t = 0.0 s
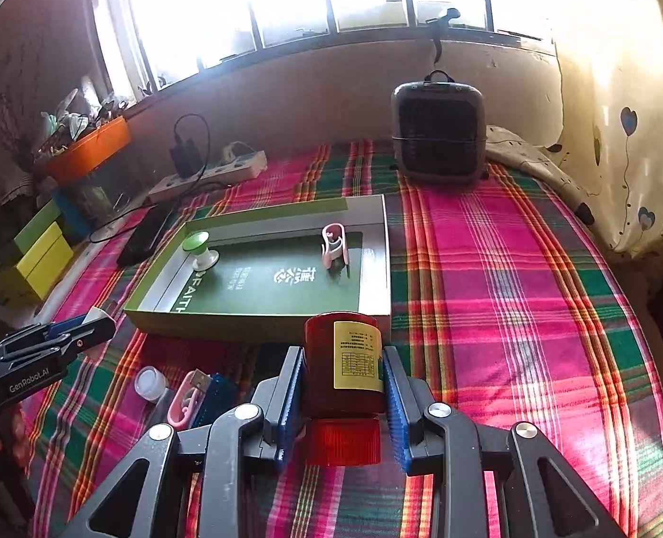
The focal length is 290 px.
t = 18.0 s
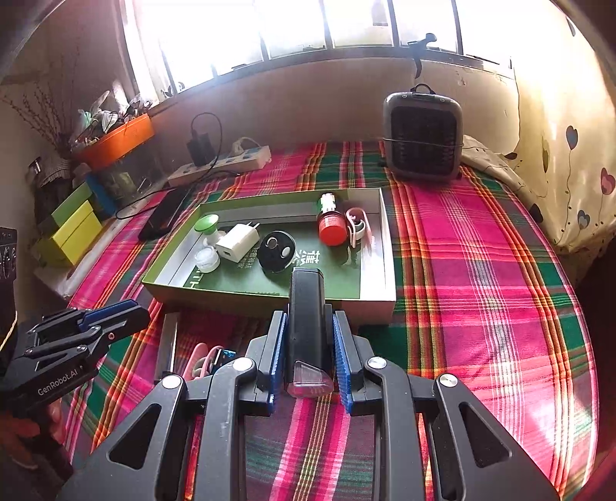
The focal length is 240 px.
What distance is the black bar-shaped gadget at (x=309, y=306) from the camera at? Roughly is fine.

11 cm

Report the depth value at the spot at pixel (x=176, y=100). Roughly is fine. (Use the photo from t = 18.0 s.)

46 cm

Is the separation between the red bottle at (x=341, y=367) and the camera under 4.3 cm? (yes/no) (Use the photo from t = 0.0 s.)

no

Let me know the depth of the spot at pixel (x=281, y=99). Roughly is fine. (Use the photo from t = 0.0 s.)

48 cm

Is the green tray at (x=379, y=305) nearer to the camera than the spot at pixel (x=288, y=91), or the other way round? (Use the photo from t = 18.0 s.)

the green tray at (x=379, y=305)

